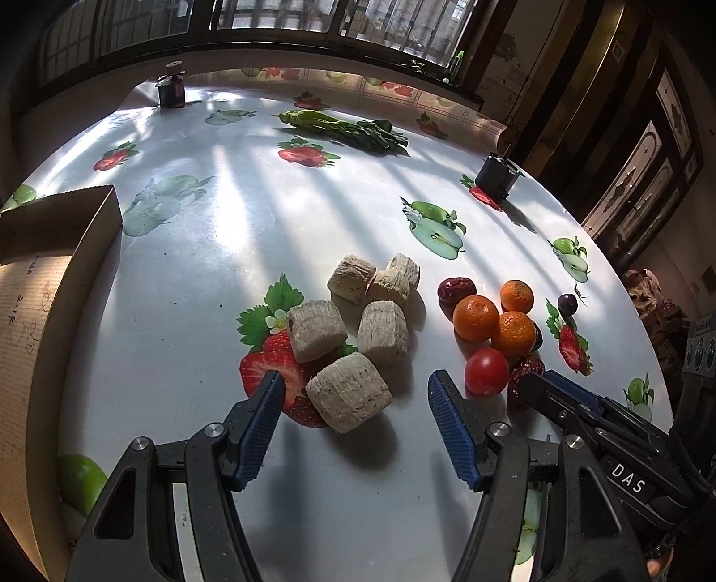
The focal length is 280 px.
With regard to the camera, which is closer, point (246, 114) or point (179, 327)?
point (179, 327)

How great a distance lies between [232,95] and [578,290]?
70.9cm

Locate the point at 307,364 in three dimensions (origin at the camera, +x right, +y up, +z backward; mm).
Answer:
(-27, -35, -147)

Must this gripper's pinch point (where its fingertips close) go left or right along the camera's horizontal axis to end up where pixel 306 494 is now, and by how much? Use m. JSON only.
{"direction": "left", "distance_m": 0.024}

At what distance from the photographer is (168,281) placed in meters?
0.150

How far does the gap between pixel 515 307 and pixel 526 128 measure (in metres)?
1.440

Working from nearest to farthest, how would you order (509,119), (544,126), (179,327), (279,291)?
(179,327)
(279,291)
(544,126)
(509,119)

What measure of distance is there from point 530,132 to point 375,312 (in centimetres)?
150.6

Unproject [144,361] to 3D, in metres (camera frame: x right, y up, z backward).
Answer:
(-0.119, -0.034, -0.117)

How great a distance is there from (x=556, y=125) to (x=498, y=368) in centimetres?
141.8

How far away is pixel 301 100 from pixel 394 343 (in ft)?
1.767

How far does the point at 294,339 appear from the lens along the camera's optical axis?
0.422 feet

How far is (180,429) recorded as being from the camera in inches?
4.15

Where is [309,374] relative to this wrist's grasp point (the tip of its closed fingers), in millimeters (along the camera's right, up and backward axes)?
(-25, -5, -14)

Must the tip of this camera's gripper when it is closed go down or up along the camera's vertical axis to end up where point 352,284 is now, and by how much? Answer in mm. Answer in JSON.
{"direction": "up", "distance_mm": 45}

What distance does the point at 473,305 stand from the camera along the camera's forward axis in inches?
6.90

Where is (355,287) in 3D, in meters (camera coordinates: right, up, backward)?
(-0.001, 0.008, -0.164)

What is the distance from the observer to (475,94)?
0.983 m

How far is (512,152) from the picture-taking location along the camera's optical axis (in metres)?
1.158

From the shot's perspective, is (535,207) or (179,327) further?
(535,207)

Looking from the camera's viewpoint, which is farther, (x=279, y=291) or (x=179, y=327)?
(x=279, y=291)

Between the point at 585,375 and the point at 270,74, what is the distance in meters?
0.732

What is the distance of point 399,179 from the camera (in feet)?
1.015

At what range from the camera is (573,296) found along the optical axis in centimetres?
23.8

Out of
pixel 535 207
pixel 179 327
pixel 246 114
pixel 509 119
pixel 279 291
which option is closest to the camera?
pixel 179 327

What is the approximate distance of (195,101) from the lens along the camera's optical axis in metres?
0.375

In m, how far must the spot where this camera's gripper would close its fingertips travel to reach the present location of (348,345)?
0.033
